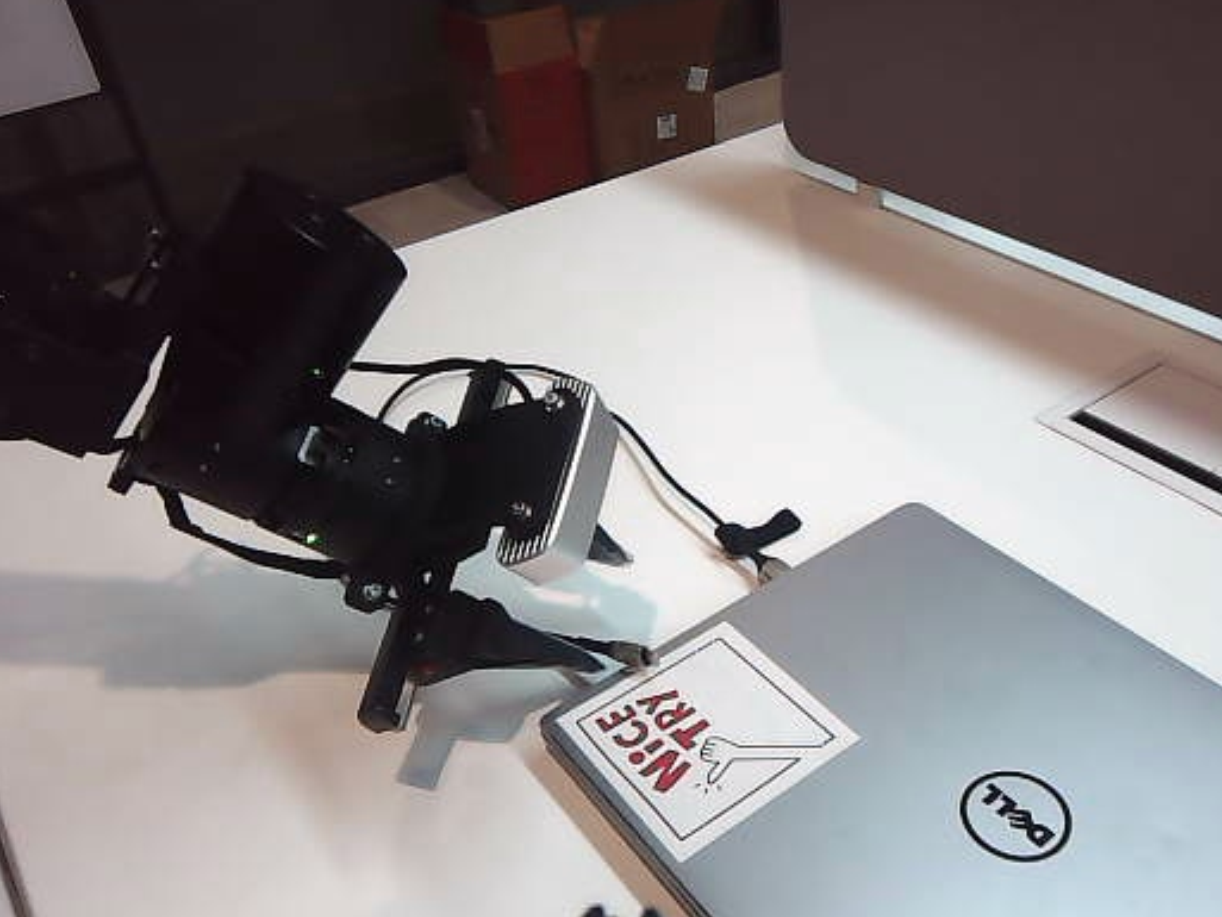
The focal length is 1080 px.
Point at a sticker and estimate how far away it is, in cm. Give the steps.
Pixel: (703, 739)
Edge pixels: (617, 792), (785, 674)
Size in pixels = √((785 − 617)² + (792 − 674)²) = 205 px
Real size ≈ 8.8 cm
Depth = focal length × real size ÷ size in pixels = 1080 × 8.8 ÷ 205 = 46.4 cm
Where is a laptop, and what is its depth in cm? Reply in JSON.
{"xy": [1096, 849], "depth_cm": 39.4}
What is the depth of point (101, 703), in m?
0.497
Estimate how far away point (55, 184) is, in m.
2.251
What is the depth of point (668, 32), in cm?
285.2
